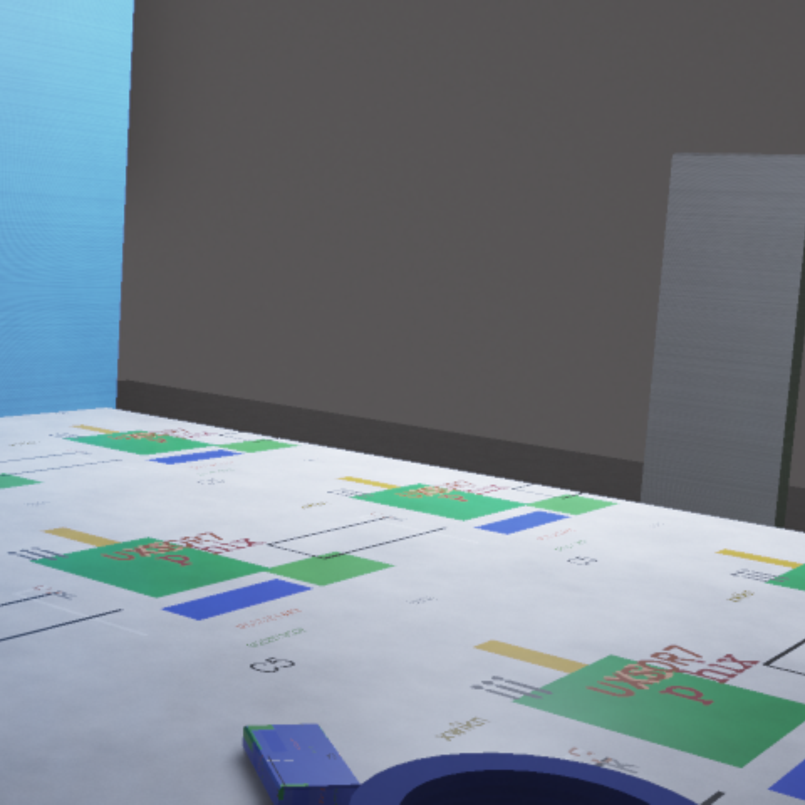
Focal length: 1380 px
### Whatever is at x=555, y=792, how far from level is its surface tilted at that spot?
90 deg.

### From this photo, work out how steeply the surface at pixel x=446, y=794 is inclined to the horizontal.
90 deg.

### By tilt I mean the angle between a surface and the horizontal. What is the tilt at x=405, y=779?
0 deg.

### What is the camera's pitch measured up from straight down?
83 deg.

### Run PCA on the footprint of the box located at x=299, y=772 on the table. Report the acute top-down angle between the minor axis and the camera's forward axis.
72 deg.

